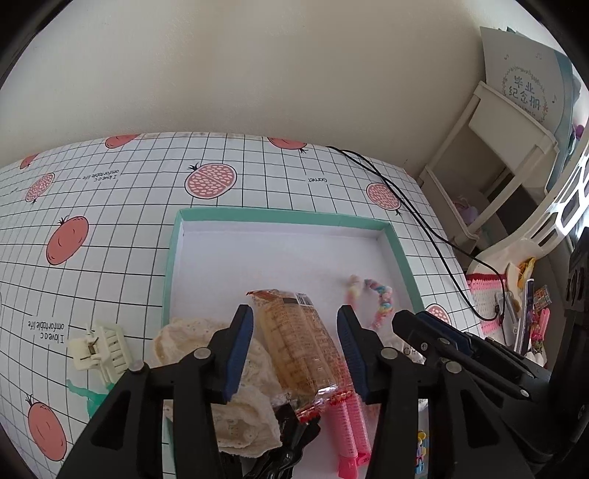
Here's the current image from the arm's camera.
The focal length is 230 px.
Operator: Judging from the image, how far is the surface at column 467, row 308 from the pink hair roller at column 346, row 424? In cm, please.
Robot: 25.4
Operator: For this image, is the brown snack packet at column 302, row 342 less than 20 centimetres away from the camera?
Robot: yes
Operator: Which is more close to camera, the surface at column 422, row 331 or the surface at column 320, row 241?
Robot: surface at column 422, row 331
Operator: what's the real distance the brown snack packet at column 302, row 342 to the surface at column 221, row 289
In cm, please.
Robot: 8.5
